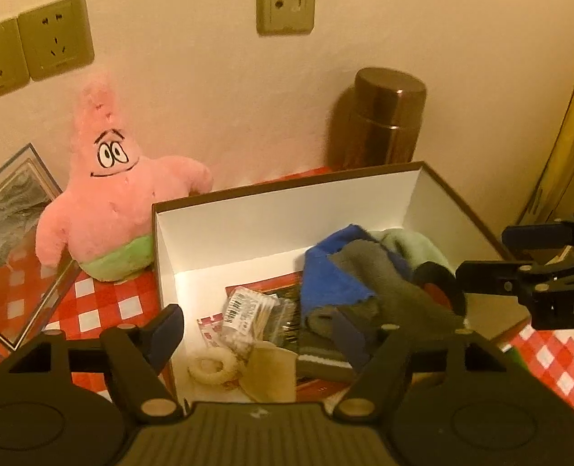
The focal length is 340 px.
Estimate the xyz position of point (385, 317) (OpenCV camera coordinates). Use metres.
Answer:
(0.099, 0.084, 0.321)

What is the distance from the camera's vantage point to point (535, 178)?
1.25 m

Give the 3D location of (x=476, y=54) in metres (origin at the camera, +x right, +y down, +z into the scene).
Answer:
(0.434, -0.393, 0.595)

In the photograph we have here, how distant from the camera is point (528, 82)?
0.77 meters

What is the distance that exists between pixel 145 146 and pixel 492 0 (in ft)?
2.54

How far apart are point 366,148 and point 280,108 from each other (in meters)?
0.14

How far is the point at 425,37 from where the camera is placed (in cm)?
51.4

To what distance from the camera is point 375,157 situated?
485 mm

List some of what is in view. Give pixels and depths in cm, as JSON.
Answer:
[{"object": "open white box", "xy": [281, 223], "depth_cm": 40.8}, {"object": "checkered tabletop", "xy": [95, 304], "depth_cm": 36.7}, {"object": "pink plush star", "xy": [113, 196], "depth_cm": 32.2}]

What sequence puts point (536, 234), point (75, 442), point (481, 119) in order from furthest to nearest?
point (481, 119)
point (536, 234)
point (75, 442)

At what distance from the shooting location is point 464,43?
0.56 meters

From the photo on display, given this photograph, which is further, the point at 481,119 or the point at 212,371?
the point at 481,119

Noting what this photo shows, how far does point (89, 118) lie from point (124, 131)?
0.05 metres

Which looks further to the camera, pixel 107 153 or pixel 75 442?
pixel 107 153

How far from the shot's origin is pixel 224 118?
0.46m

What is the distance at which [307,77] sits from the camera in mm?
473

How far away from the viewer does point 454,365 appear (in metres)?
0.07

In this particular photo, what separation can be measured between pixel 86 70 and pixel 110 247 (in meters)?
0.22
